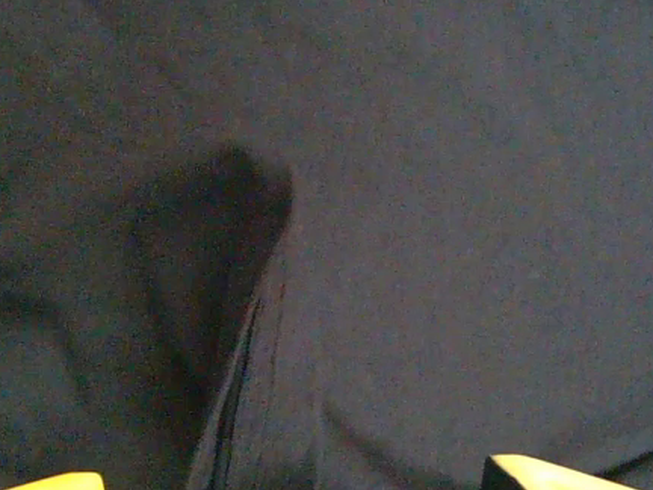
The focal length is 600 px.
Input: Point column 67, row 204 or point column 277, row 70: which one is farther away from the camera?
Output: Point column 277, row 70 is further away.
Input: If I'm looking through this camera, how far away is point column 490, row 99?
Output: Somewhere near 22.2 centimeters.
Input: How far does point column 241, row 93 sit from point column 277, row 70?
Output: About 1.4 centimeters.
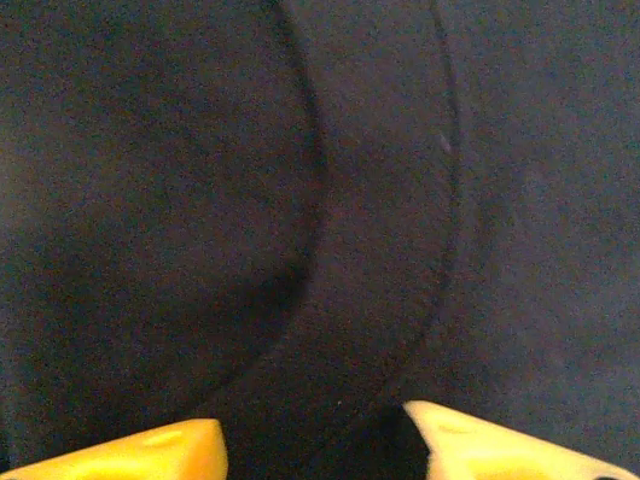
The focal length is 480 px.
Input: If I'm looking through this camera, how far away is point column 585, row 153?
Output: Somewhere near 8.8 centimeters.
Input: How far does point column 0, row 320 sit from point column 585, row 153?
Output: About 11.0 centimeters.
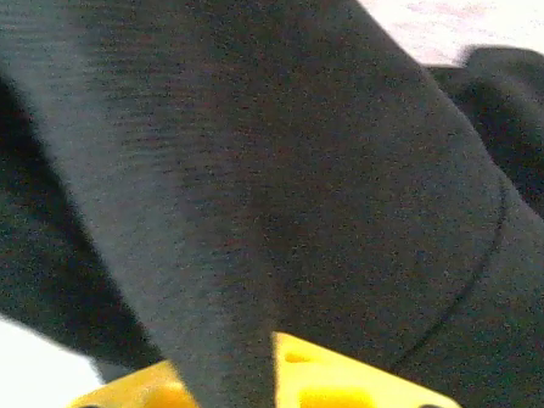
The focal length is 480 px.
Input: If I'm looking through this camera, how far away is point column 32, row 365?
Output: Somewhere near 27.5 centimeters.
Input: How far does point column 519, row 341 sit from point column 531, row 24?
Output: About 21.4 centimeters.
